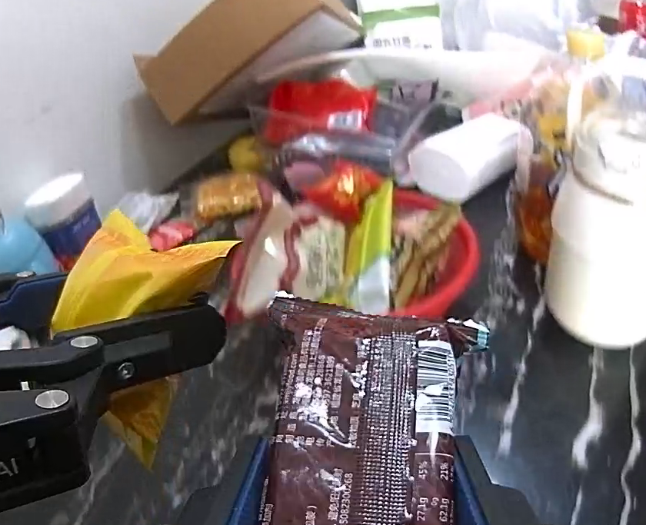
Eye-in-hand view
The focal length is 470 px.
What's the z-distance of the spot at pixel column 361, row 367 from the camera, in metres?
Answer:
That's 0.116 m.
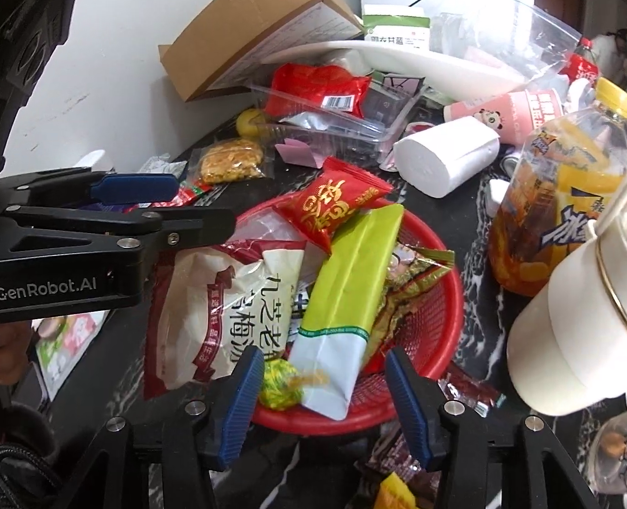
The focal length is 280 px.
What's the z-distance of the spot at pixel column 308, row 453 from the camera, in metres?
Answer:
That's 0.155 m.
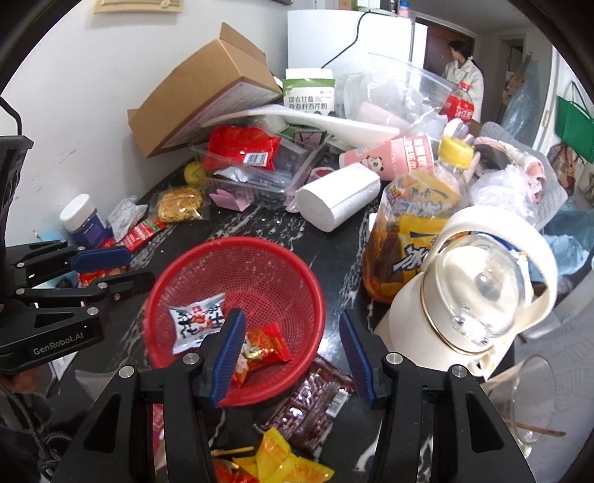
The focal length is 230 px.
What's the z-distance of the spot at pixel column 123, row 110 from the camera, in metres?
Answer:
That's 0.310 m.
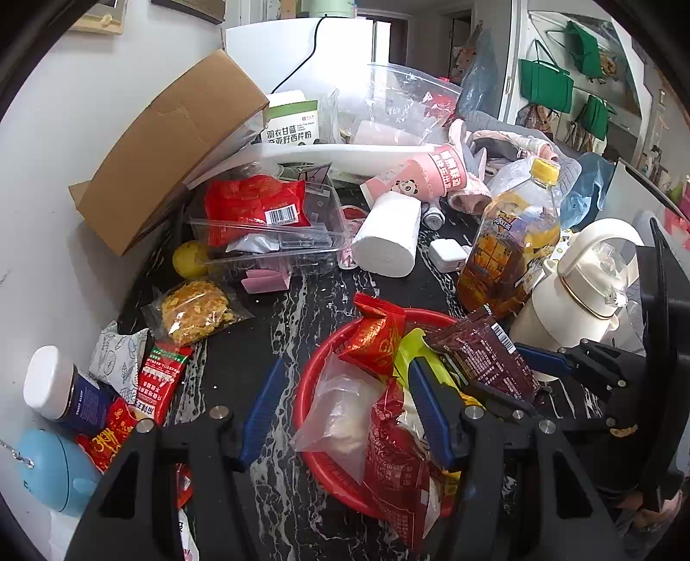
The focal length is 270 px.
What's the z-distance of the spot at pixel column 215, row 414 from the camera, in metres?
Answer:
That's 0.074 m.
